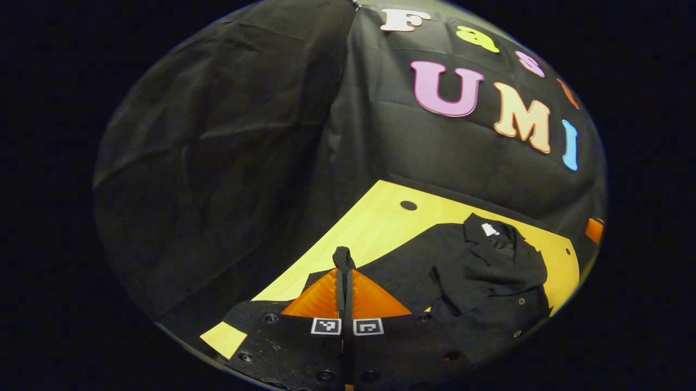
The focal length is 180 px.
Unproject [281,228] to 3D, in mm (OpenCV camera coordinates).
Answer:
(-239, 129, 580)

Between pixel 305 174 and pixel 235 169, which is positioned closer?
pixel 235 169

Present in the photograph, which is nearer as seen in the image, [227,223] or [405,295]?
[405,295]

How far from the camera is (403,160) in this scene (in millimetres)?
733

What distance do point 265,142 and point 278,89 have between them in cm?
17.6

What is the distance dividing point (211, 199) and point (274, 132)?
0.26m

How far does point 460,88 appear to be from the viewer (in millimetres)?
444

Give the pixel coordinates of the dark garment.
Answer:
(489, 271)

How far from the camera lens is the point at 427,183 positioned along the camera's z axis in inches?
28.38

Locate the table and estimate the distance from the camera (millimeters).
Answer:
(380, 217), 418 millimeters

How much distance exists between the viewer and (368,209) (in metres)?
0.45

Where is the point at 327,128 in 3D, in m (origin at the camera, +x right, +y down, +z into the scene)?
(-0.091, -0.353, 0.722)

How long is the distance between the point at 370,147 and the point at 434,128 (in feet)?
1.06

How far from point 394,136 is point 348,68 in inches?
18.00

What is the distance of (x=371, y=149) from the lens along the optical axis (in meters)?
0.79

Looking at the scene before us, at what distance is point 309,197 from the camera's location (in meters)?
0.75

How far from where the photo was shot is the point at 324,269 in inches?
10.21

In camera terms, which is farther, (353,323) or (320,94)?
(320,94)

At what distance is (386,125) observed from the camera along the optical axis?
0.69 metres
